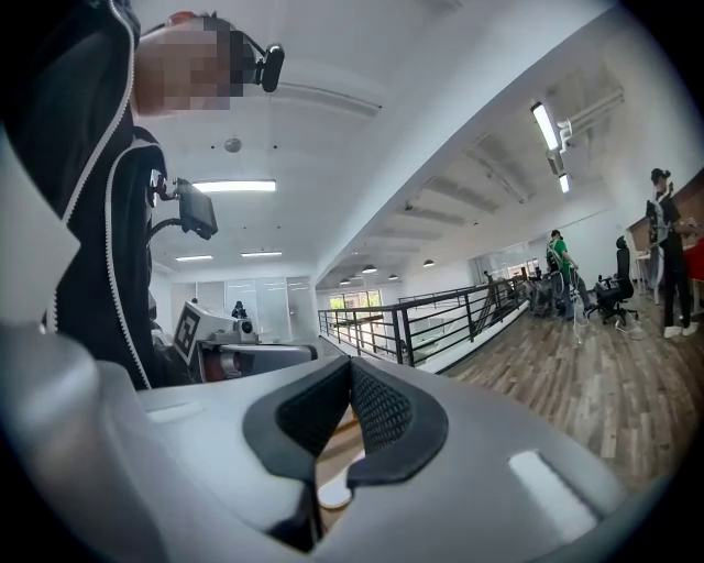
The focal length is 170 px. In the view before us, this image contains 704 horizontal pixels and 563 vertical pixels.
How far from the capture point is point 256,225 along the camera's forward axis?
14.226ft

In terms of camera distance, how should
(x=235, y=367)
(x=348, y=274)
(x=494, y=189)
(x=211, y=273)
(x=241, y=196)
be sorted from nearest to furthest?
(x=235, y=367) < (x=241, y=196) < (x=494, y=189) < (x=211, y=273) < (x=348, y=274)

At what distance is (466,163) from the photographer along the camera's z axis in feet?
8.913

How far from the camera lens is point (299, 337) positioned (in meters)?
5.422

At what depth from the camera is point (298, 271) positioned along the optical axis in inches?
228.28

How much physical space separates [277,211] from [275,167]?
1.485 metres

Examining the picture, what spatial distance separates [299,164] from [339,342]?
408.7cm

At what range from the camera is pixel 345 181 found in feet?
9.430

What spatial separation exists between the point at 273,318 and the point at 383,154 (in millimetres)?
5534

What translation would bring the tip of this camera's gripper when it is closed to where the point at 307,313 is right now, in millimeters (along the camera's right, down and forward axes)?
(-1613, 1369, 5577)

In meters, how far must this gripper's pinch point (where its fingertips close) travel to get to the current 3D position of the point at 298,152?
3.174

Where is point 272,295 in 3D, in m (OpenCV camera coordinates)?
(-2.788, 0.739, 5.374)

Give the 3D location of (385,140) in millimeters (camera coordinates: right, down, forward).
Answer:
(379, -1570, 1628)

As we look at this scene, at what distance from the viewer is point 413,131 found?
1.220 meters

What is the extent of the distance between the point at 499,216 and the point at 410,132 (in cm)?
565.4

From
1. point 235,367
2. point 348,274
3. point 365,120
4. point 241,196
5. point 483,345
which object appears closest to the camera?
point 235,367

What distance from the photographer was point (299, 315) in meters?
5.585

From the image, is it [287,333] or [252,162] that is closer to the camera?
[252,162]

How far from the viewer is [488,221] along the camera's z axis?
16.213 feet

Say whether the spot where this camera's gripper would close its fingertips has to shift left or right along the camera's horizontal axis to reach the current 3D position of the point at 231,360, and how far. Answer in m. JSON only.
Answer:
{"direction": "left", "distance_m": 0.125}

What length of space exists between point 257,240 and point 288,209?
7.126ft

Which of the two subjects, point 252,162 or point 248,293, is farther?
point 248,293

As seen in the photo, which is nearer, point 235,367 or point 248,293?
point 235,367

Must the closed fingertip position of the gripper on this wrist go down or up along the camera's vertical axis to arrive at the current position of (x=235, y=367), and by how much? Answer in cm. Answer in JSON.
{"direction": "down", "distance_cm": 4.9}

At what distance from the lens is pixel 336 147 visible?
236.7 cm

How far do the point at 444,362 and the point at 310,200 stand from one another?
13.475 ft

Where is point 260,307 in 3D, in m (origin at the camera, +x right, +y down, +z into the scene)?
(-3.152, 1.138, 5.153)
